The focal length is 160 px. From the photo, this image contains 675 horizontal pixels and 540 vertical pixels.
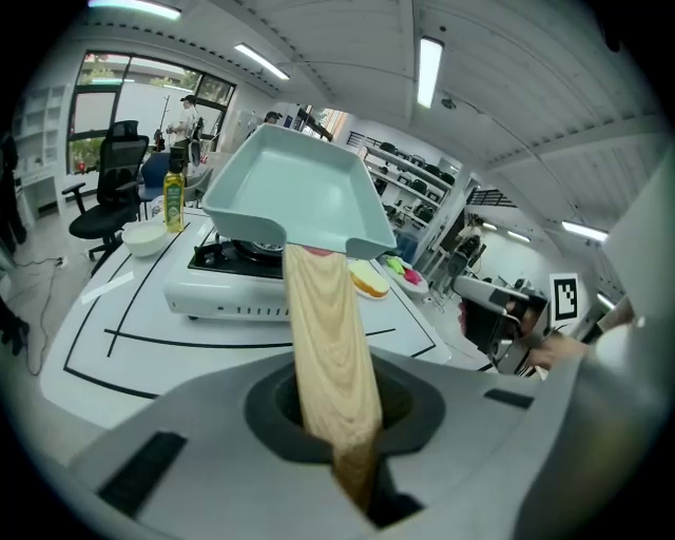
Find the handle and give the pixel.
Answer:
(327,347)

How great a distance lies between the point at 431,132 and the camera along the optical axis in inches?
91.44

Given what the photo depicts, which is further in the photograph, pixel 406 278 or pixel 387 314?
pixel 406 278

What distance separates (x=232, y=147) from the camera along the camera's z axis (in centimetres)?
268.5

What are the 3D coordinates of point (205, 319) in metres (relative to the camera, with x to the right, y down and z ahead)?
(-0.200, 0.077, 0.194)

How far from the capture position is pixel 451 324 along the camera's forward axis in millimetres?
2166

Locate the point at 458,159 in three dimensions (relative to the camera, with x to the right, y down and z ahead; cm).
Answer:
(247.2, -222.9, 240.7)

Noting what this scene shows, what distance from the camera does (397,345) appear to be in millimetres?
316

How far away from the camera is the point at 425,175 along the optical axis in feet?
8.336

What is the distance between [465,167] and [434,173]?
807 millimetres

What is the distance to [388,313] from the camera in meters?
0.397

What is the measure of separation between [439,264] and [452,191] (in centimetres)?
152.7

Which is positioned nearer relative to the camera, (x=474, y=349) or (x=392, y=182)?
(x=474, y=349)

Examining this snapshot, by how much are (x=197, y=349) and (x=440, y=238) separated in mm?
6054

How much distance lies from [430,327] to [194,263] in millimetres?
555

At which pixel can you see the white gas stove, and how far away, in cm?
(237, 280), 18.5 cm

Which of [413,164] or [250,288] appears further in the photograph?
[413,164]

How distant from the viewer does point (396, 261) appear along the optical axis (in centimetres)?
233.9

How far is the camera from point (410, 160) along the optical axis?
2.525 meters

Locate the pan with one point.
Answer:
[295,194]
